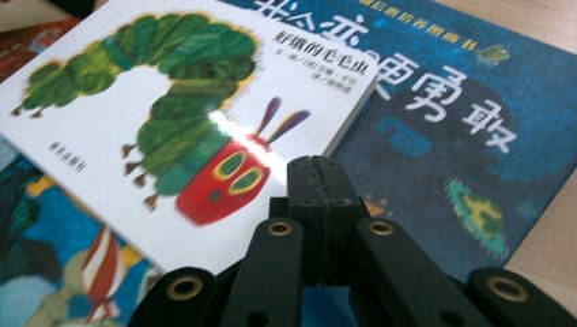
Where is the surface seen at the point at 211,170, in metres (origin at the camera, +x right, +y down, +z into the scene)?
(-0.032, 0.003, 0.123)

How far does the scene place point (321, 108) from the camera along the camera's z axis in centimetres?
13.1

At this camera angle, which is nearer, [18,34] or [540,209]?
[540,209]

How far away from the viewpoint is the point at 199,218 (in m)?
0.115

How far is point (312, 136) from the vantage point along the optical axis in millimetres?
125

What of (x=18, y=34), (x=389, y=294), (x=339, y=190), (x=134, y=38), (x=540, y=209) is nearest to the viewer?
(x=389, y=294)

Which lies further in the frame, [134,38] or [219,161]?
[134,38]

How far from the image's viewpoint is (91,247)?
0.414 ft

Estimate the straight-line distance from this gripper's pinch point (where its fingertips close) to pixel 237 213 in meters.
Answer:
0.031

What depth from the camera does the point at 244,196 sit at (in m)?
0.117

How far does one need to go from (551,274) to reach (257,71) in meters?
0.157

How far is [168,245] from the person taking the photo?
11.3cm

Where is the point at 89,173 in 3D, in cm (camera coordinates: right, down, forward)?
(-8.7, 0.5, 12.9)

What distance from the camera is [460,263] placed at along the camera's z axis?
0.339ft

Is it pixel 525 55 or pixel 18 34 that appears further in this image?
pixel 18 34

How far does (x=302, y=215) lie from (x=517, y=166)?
0.326 ft

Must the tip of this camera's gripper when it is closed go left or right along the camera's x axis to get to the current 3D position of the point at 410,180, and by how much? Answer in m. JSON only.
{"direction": "right", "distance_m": 0.041}

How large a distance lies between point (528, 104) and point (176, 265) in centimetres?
16.3

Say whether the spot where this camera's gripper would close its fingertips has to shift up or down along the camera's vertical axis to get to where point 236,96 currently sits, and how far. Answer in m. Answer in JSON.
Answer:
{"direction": "up", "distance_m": 0.038}

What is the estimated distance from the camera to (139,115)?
0.140 meters

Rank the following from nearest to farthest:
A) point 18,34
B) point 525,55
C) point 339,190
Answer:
point 339,190 < point 525,55 < point 18,34

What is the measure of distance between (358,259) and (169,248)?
0.248 ft

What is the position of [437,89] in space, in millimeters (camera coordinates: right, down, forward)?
(72, -35, 141)

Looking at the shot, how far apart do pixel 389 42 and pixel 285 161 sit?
0.319 feet

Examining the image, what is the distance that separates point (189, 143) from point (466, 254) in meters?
0.117

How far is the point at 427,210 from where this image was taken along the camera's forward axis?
0.114 metres

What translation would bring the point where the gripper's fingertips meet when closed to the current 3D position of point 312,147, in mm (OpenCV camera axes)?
(1, -12, 2)
